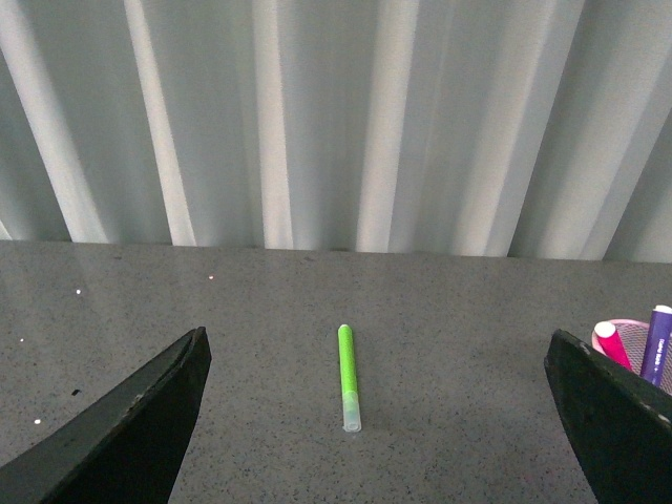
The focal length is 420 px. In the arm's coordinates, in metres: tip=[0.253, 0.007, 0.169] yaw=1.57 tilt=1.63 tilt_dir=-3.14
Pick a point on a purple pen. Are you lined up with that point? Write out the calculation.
Purple pen: pixel (662, 315)
Where the gripper would land if lowered vertically: below the picture
Gap right in the picture: about 0.275 m
Gap up in the picture: about 0.215 m
Picture right, in the arm's axes = (cos(yaw), sin(yaw)) = (cos(1.57), sin(1.57)) = (0.001, 1.000)
Picture up, in the arm's axes = (-sin(yaw), cos(yaw)) = (-1.000, 0.001)
Move = gap right * picture right + gap up * picture up = 0.275 * (0.001, 1.000) + 0.215 * (-1.000, 0.001) = (-0.215, 0.275) m
Goal = tip + move = (0.253, 0.007) + (-0.215, 0.275) = (0.038, 0.282) m
Distance to move = sqrt((-0.215)^2 + 0.275^2) = 0.349 m
Lined up (within 0.02 m)? 0.349 >= 0.02, so no
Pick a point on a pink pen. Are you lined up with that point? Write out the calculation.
Pink pen: pixel (605, 330)
Where the gripper would land if lowered vertically: below the picture
Gap right in the picture: about 0.245 m
Gap up in the picture: about 0.232 m
Picture right, in the arm's axes = (cos(yaw), sin(yaw)) = (cos(1.57), sin(1.57)) = (0.001, 1.000)
Picture up, in the arm's axes = (-sin(yaw), cos(yaw)) = (-1.000, 0.001)
Move = gap right * picture right + gap up * picture up = 0.245 * (0.001, 1.000) + 0.232 * (-1.000, 0.001) = (-0.232, 0.245) m
Goal = tip + move = (0.253, 0.007) + (-0.232, 0.245) = (0.021, 0.252) m
Distance to move = sqrt((-0.232)^2 + 0.245^2) = 0.337 m
Lined up (within 0.02 m)? 0.337 >= 0.02, so no
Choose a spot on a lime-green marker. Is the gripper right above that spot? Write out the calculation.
Lime-green marker: pixel (347, 352)
Where the gripper would land if lowered vertically: below the picture
Gap right in the picture: about 0.010 m
Gap up in the picture: about 0.284 m
Picture right, in the arm's axes = (cos(yaw), sin(yaw)) = (cos(1.57), sin(1.57)) = (0.001, 1.000)
Picture up, in the arm's axes = (-sin(yaw), cos(yaw)) = (-1.000, 0.001)
Move = gap right * picture right + gap up * picture up = 0.010 * (0.001, 1.000) + 0.284 * (-1.000, 0.001) = (-0.284, 0.010) m
Goal = tip + move = (0.253, 0.007) + (-0.284, 0.010) = (-0.031, 0.017) m
Distance to move = sqrt((-0.284)^2 + 0.010^2) = 0.284 m
Lined up (within 0.02 m)? 0.284 >= 0.02, so no
